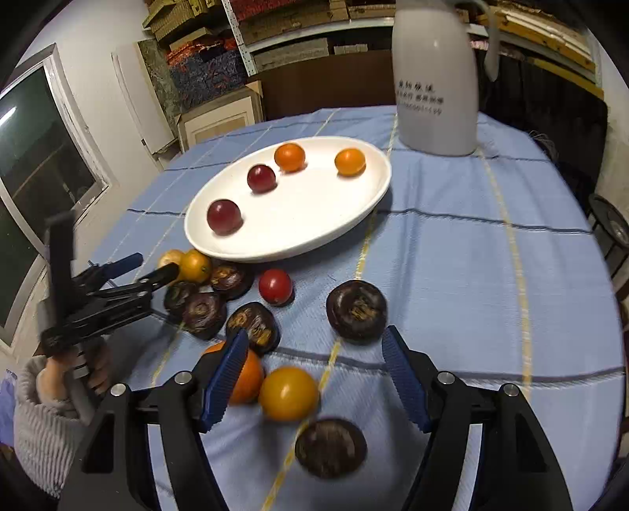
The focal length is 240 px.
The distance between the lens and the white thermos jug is 21.5 cm.
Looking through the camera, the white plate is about 26.9 cm away.
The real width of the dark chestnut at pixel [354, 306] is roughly 4.2 cm.
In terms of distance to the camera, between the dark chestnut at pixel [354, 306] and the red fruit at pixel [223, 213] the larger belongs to the red fruit.
